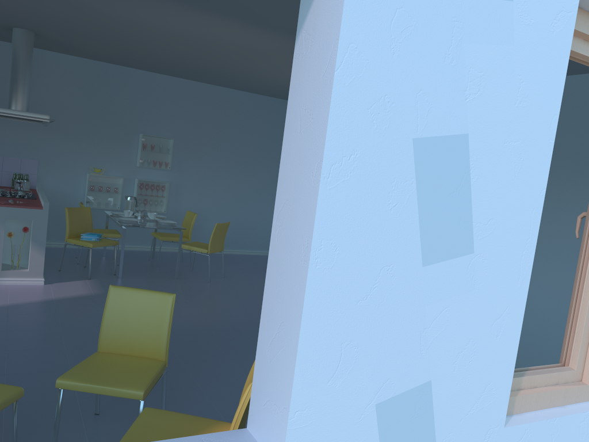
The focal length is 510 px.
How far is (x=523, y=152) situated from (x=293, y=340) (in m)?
0.82

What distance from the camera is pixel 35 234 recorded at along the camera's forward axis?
4.86m

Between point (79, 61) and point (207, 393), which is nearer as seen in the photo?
point (207, 393)

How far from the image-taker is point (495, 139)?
52.6 inches

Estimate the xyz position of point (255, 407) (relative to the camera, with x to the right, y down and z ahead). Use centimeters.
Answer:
(-10, 47, 130)

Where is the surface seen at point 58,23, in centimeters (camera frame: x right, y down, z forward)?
(-225, -188, 487)

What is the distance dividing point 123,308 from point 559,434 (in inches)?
78.0

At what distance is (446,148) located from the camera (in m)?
1.26

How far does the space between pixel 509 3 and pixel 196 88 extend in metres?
6.53

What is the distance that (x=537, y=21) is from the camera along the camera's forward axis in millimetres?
1348

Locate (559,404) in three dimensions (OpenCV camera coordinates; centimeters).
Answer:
(91, 63, 175)

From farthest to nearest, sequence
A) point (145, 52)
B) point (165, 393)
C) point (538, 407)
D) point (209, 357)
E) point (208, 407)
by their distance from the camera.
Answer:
1. point (145, 52)
2. point (209, 357)
3. point (208, 407)
4. point (165, 393)
5. point (538, 407)

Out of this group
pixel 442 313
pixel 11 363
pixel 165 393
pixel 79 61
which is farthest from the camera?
pixel 79 61

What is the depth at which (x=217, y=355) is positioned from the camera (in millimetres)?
3724

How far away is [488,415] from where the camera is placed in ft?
4.88

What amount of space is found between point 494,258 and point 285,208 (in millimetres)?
612

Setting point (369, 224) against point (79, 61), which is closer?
point (369, 224)

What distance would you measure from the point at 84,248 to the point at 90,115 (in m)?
1.79

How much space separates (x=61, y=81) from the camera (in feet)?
21.4

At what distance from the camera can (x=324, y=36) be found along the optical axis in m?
1.13

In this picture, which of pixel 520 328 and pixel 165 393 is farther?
pixel 165 393

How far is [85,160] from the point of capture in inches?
268

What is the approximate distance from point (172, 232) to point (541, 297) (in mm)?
5093
